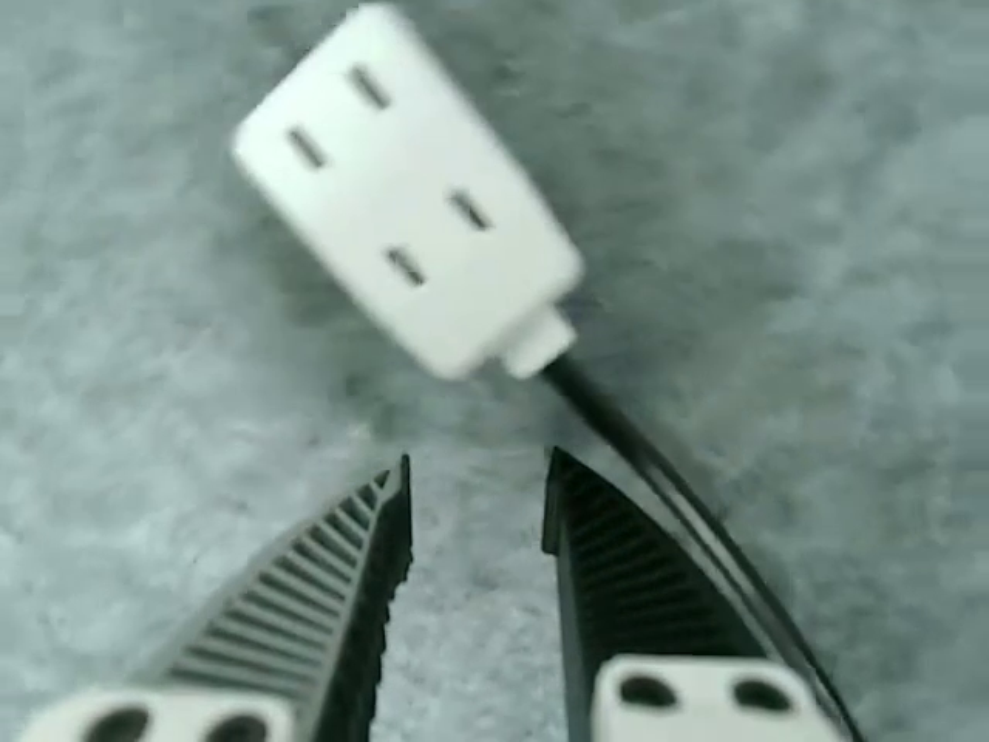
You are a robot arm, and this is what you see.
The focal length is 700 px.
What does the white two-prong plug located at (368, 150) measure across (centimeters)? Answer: 3.1
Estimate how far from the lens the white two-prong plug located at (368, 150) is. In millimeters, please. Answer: 98
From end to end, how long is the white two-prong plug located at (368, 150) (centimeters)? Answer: 5.6
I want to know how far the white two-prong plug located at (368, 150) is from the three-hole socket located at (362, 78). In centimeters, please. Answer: 1.0
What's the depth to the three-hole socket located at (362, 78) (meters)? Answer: 0.096
